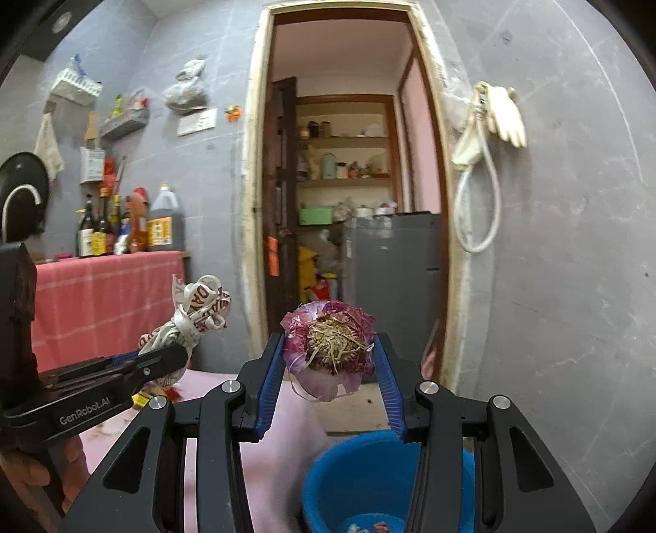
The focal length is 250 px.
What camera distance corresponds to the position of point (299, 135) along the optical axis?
6.346 feet

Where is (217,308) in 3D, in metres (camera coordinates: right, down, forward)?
(-0.079, 0.025, 0.172)

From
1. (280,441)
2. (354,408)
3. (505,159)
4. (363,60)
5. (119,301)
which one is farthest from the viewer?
(363,60)

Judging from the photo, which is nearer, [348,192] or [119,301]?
[119,301]

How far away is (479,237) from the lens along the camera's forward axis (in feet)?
2.42

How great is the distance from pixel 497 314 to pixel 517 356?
178 millimetres

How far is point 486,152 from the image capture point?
565 millimetres

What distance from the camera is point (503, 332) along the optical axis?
2.156 feet

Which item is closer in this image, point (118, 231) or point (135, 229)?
point (135, 229)

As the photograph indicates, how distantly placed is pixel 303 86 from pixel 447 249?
6.545 feet

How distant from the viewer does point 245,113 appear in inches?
29.40

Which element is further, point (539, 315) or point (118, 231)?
point (118, 231)

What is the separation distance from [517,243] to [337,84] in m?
2.08

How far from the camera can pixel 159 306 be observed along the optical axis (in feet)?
2.04

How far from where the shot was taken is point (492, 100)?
0.46m

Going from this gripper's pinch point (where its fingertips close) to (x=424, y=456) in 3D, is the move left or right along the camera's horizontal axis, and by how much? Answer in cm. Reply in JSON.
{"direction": "right", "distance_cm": 2.4}

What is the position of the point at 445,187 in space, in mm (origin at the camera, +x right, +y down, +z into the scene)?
(431, -311, 803)

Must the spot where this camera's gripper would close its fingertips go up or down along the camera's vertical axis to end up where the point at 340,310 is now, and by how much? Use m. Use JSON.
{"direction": "up", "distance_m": 0.020}

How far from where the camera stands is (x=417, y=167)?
5.339 feet

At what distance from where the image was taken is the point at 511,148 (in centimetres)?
53.3

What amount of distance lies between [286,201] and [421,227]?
0.88 metres

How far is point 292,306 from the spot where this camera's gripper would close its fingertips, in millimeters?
1529

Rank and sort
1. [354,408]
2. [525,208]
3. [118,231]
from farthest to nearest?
1. [354,408]
2. [118,231]
3. [525,208]

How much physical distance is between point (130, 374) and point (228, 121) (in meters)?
0.92

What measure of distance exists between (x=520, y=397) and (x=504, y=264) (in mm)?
424

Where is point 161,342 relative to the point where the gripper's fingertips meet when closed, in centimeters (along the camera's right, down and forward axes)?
(-11.9, 1.3, 1.8)

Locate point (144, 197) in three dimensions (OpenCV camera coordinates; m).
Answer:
(-0.706, -0.298, 0.765)
